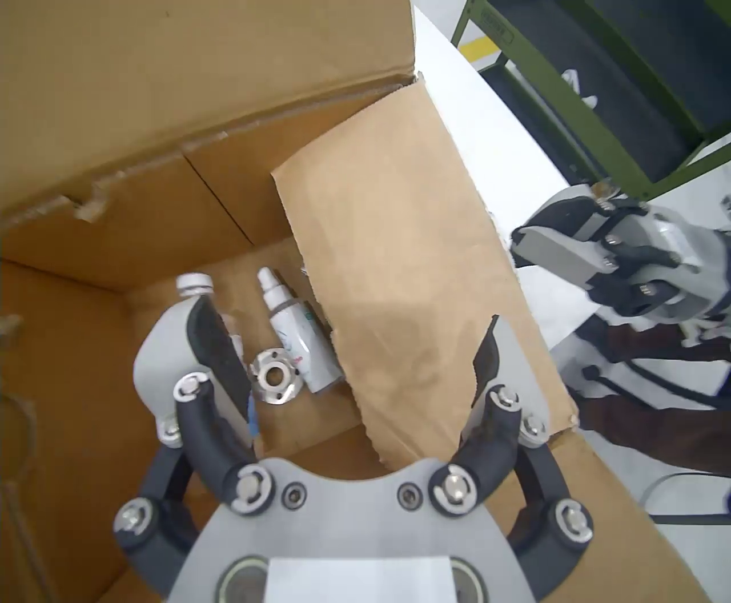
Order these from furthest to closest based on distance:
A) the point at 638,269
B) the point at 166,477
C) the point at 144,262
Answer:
the point at 144,262 > the point at 638,269 > the point at 166,477

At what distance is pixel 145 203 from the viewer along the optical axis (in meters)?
0.184

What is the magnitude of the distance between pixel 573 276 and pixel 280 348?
0.828ft

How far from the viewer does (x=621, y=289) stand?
150 mm

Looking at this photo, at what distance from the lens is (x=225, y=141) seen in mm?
164

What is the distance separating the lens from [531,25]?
647 millimetres

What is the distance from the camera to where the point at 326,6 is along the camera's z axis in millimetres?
143

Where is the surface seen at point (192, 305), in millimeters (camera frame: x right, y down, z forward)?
(-59, 0, 97)

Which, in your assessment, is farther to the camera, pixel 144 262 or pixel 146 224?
pixel 144 262

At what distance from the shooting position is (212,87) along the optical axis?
0.147 m

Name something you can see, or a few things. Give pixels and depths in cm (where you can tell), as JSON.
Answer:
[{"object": "small white spray bottle", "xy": [291, 337], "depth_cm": 26.5}, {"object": "round metal ring", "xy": [276, 377]}, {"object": "capped bottle", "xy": [195, 282], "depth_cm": 25.1}]

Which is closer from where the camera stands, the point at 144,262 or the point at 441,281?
the point at 441,281

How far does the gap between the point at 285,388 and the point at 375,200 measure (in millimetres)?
204

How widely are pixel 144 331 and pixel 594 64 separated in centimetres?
117.0

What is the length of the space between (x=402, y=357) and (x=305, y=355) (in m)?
0.125

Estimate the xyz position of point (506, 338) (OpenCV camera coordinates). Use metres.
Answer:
(0.059, 0.013, 0.106)

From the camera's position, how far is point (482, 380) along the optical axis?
10.2 cm

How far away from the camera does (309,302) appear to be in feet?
0.987
